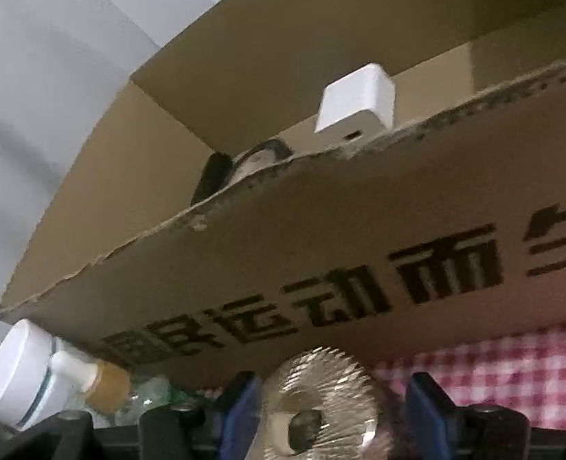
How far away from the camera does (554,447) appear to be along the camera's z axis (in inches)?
3.16

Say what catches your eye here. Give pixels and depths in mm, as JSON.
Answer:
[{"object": "gold-lidded jar", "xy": [323, 439], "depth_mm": 133}, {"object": "torn-edged cardboard box", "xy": [461, 256], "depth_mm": 138}]

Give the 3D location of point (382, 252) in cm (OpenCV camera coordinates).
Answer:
(2.8, 0.6, 14.2)

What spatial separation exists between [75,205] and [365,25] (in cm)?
22.2

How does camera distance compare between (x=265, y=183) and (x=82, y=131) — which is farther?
(x=82, y=131)

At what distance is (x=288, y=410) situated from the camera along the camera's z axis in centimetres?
14.6

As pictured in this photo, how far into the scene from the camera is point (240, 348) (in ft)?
0.712

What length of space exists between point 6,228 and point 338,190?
1.223 meters

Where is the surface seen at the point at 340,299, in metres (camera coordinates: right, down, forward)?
(0.019, 0.023, 0.168)

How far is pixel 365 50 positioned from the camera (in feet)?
1.076

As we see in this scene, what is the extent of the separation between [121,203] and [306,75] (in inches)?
6.21

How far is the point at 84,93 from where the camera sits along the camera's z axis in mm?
1324

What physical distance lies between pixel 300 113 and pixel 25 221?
1034 millimetres

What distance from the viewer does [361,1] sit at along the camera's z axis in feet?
0.990

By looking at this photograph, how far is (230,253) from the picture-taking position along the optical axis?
0.155 meters

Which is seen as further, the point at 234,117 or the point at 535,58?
the point at 234,117

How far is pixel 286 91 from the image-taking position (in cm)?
36.8

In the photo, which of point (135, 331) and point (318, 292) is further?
point (135, 331)
